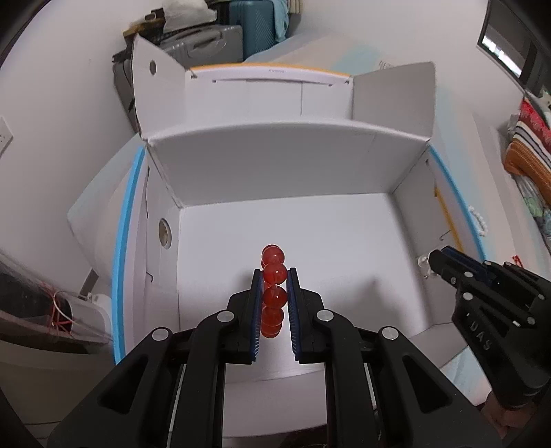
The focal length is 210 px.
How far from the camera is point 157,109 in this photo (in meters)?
0.186

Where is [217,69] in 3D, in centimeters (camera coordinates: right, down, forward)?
(-10.6, -29.3, 30.6)

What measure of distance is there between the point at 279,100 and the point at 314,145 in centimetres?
22.6

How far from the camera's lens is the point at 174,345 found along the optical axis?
6.1 centimetres

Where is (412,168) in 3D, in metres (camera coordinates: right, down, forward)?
(0.199, -0.084, 0.251)

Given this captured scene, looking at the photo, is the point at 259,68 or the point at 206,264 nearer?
the point at 206,264

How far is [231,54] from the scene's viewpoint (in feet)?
1.925

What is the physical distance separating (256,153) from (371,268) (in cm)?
19.7

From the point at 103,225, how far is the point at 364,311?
1.295 feet

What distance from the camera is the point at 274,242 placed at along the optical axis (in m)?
0.256

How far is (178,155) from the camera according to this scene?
186 millimetres

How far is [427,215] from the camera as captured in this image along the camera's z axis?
0.234 meters

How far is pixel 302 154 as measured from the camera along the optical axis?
0.714 feet

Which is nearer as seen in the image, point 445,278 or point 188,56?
point 445,278

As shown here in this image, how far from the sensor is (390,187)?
0.961ft

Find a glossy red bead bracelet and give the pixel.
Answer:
(272,289)

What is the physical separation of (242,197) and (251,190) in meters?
0.017
